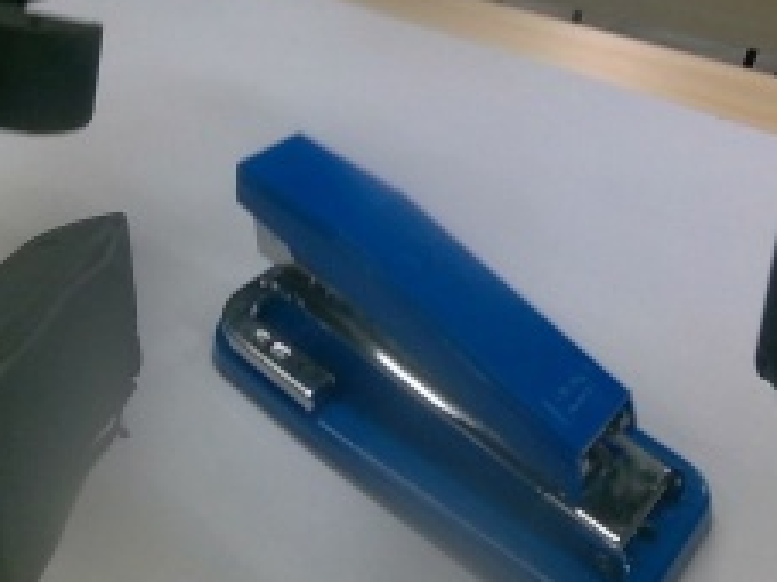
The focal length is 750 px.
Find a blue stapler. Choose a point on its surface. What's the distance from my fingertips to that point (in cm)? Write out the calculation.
Where the fingertips would meet: pixel (437, 244), depth ≈ 11.2 cm
Blue stapler: pixel (381, 344), depth ≈ 18.5 cm
Forward = object depth − fingertip depth = 18.5 − 11.2 = 7.3 cm
Right of the fingertips ≈ -0.8 cm
Down from the fingertips ≈ 2.9 cm
Total distance = √(forward² + right² + down²) = √(7.3² + (-0.8)² + 2.9²) = 7.9 cm
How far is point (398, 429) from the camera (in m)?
0.180
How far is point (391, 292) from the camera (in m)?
0.168
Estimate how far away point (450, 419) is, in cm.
17.2
